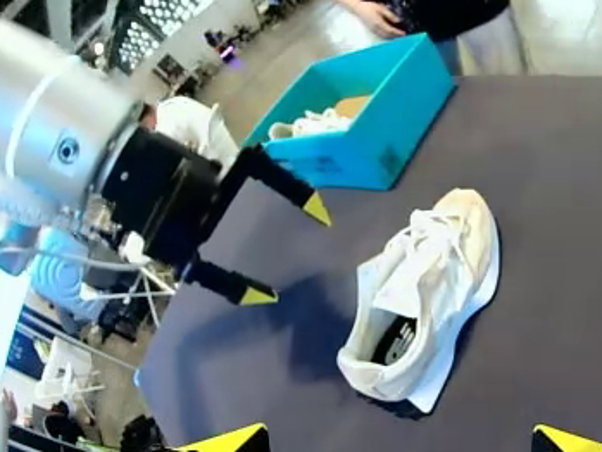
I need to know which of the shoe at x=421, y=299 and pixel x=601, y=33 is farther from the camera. pixel x=601, y=33
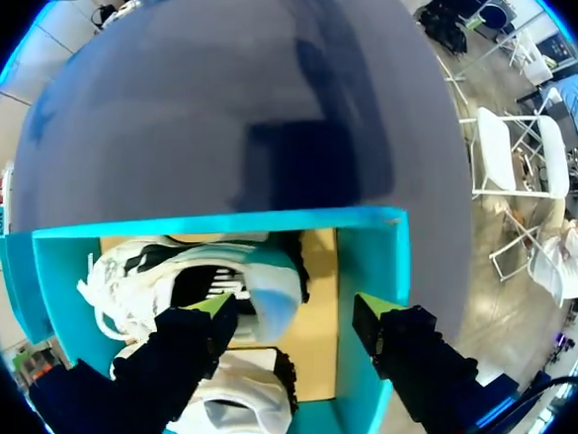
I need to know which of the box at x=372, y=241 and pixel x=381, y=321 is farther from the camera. the box at x=372, y=241
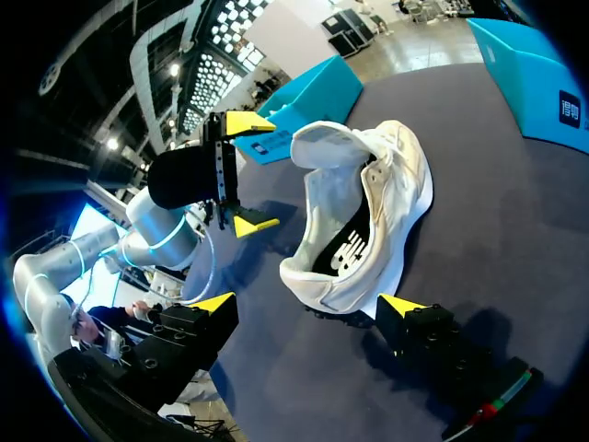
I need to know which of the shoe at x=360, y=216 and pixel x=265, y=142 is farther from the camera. pixel x=265, y=142
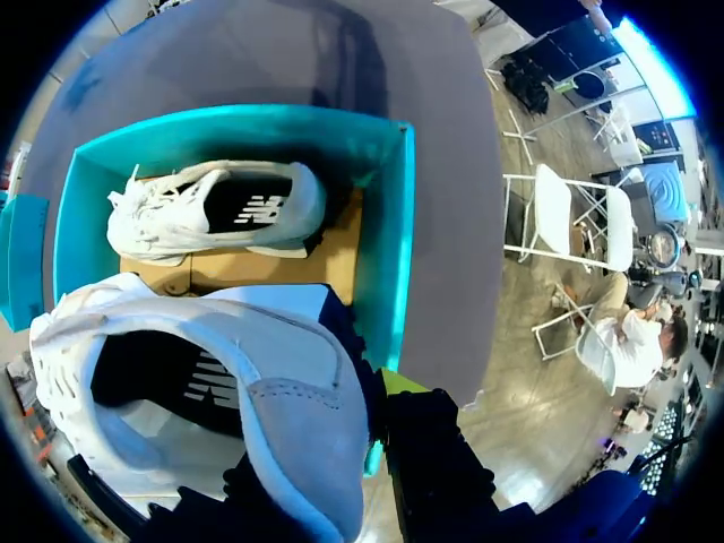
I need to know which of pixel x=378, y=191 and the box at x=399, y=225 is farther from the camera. pixel x=378, y=191
